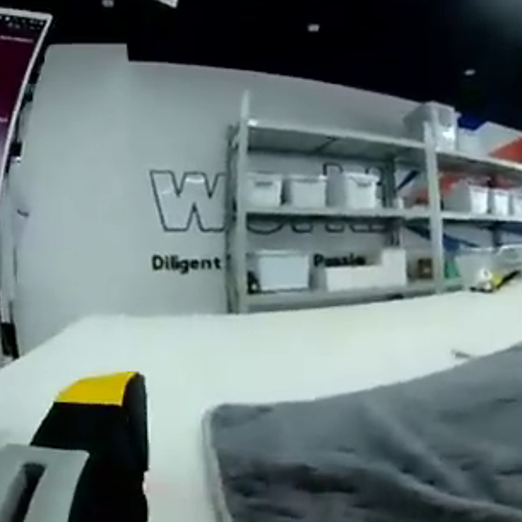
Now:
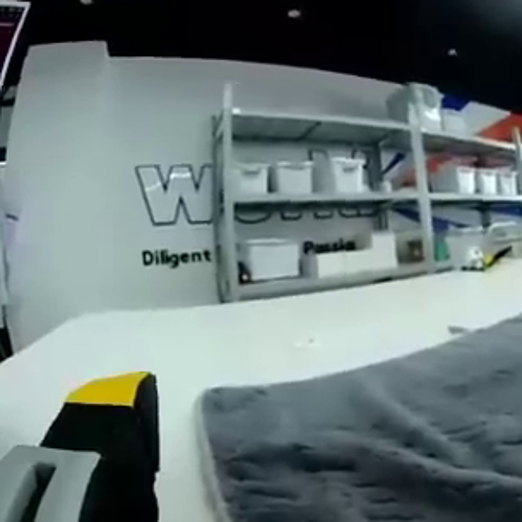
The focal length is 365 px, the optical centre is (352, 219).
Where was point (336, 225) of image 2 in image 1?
[347, 239]
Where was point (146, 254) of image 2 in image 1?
[156, 258]
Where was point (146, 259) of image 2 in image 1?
[156, 263]
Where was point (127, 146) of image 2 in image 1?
[142, 150]
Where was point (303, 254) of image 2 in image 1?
[313, 266]
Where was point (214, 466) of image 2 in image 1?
[221, 482]
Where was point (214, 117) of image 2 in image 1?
[231, 126]
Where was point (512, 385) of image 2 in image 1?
[513, 415]
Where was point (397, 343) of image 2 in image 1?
[403, 365]
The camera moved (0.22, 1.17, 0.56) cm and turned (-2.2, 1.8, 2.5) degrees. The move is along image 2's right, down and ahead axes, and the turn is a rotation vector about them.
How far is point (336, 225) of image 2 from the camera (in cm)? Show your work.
Same point in image 1: (347, 239)
Lens distortion: small
With the camera's turn undone = (347, 239) rotated by (2.2, -1.8, -2.5) degrees = (336, 225)
Parallax in x = 336 − 336 = 0 px, too small to triangulate
Depth ≈ 317.0 cm
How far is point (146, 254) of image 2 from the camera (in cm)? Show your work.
Same point in image 1: (156, 258)
Lens distortion: too large to triangulate
Depth ≈ 235.4 cm
